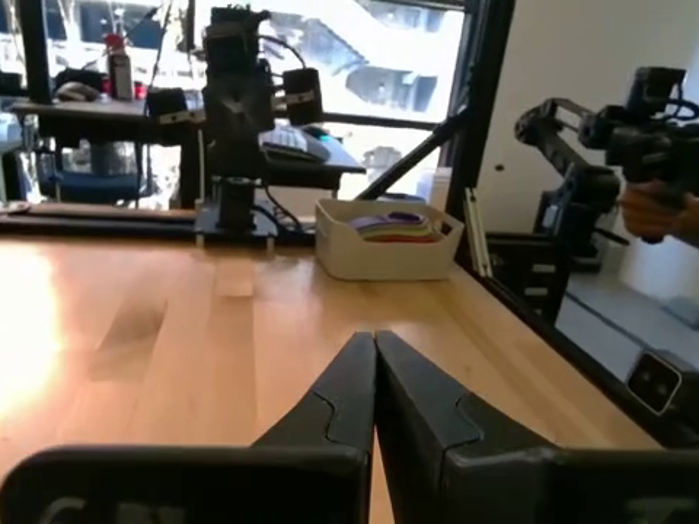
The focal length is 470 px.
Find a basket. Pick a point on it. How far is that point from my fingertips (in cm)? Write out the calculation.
Where the fingertips would meet: pixel (370, 349), depth: about 11.0 cm
Basket: pixel (356, 259), depth: about 62.8 cm
Forward = object depth - fingertip depth = 62.8 - 11.0 = 51.8 cm
Right of the fingertips: about 2.9 cm
Down from the fingertips: about -2.8 cm
Straight-line distance = sqrt(forward^2 + right^2 + down^2) = sqrt(51.8^2 + 2.9^2 + (-2.8)^2) = 52.0 cm
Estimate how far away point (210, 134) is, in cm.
53.5
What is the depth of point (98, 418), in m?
0.346
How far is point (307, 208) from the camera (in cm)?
115.3
